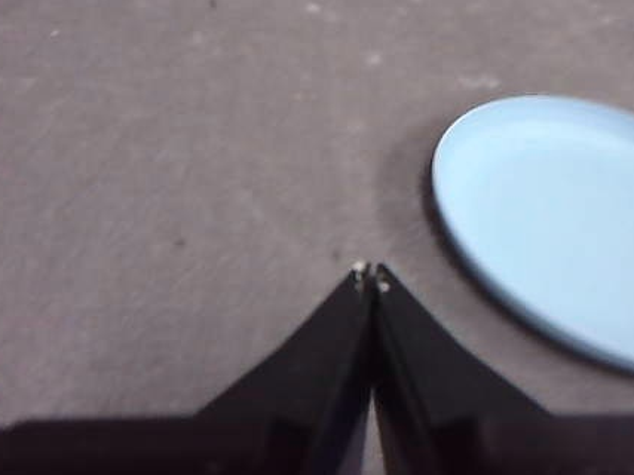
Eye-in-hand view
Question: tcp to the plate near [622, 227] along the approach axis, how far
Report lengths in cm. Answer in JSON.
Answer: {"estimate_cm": 22.8}

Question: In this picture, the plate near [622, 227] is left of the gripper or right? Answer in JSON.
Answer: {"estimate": "right"}

